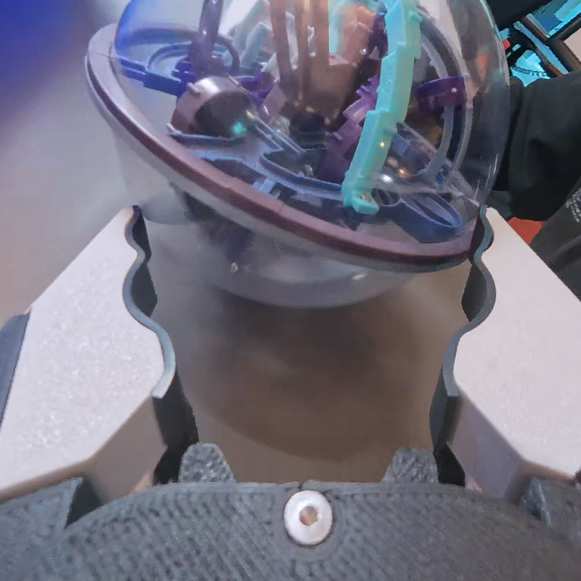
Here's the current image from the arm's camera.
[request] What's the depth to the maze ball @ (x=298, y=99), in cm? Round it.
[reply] 11 centimeters.
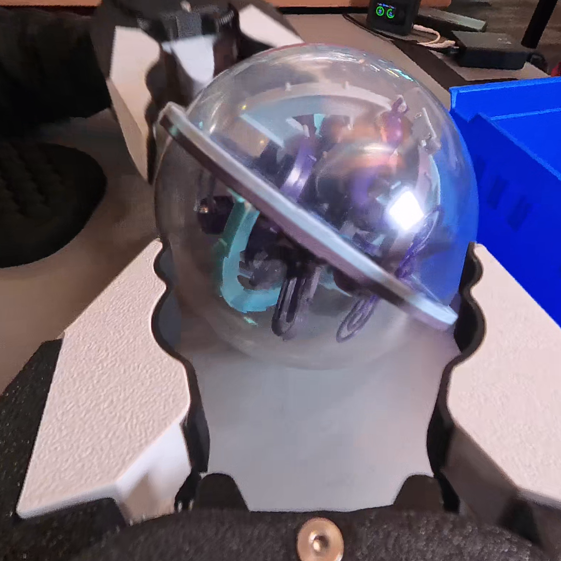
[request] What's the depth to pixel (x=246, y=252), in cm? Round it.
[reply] 14 centimeters.
